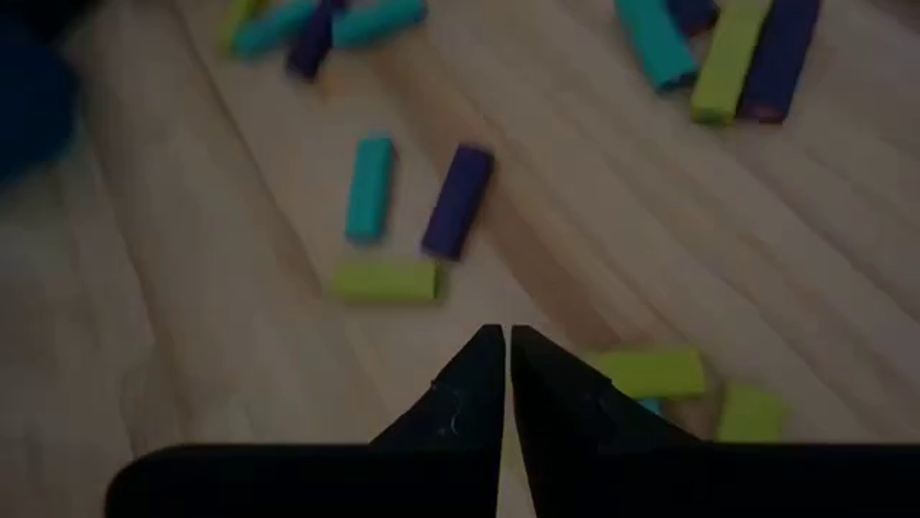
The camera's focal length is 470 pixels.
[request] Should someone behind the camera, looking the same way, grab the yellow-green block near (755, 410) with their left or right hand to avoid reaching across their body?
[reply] Right.
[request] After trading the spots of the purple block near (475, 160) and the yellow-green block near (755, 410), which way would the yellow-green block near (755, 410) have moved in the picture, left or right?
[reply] Left.
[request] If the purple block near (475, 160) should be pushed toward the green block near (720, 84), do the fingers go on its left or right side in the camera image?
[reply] Left.
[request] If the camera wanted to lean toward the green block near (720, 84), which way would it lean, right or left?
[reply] Right.
